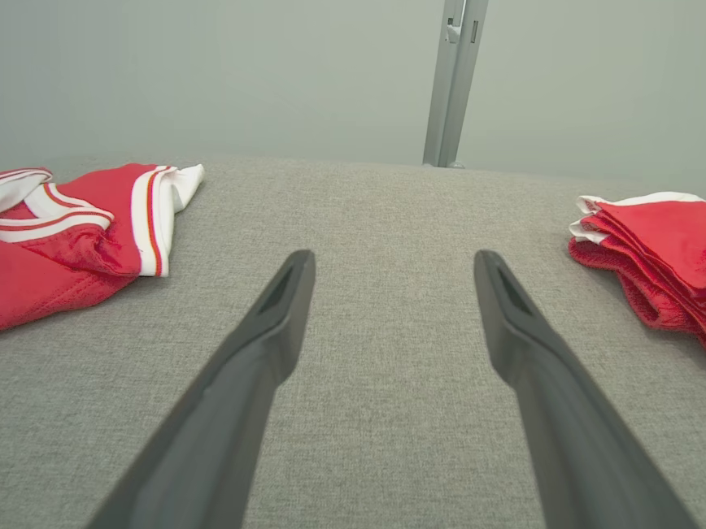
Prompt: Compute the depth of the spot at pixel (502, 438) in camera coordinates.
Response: About 19.6 centimeters from the camera.

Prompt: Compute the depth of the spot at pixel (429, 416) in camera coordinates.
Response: About 20.5 centimeters from the camera.

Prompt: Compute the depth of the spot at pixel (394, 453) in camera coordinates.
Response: About 19.2 centimeters from the camera.

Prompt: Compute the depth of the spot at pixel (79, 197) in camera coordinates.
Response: About 30.5 centimeters from the camera.

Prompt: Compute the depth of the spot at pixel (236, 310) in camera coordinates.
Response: About 25.4 centimeters from the camera.

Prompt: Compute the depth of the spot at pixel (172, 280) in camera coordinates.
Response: About 27.4 centimeters from the camera.

